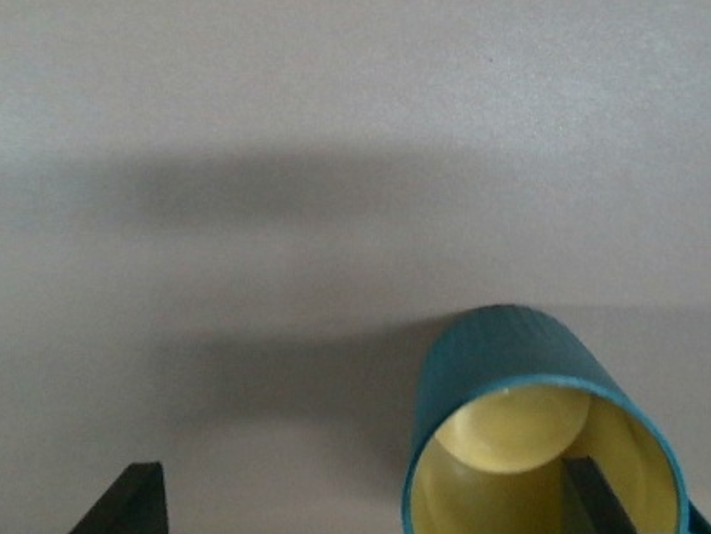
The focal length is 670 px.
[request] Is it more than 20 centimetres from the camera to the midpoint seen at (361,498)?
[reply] yes
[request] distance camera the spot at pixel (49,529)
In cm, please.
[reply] 31.3 centimetres.
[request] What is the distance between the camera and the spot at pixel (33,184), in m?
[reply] Approximately 0.281 metres.
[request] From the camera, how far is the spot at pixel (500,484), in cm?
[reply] Somewhere near 27.0 centimetres.
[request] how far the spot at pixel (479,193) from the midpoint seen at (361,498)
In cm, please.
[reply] The distance is about 14.0 centimetres.
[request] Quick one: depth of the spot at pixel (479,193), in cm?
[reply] It's roughly 26.3 centimetres from the lens.
